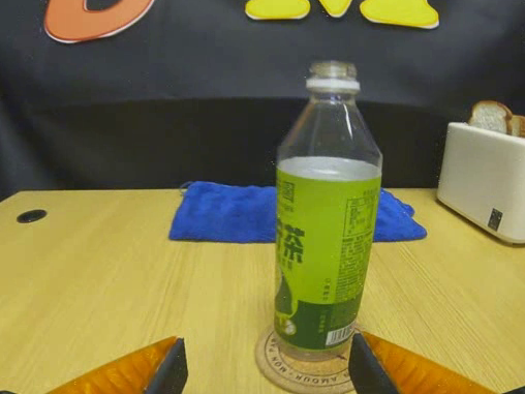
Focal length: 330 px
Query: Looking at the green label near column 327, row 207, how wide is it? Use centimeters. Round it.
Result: 5
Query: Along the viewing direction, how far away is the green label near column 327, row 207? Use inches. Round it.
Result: 6
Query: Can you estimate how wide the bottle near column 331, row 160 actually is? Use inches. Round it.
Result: 2
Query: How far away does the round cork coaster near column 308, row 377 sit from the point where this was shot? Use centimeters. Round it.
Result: 18
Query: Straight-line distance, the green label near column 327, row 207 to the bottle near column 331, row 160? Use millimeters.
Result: 24
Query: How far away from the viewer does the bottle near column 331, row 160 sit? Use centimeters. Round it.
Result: 15
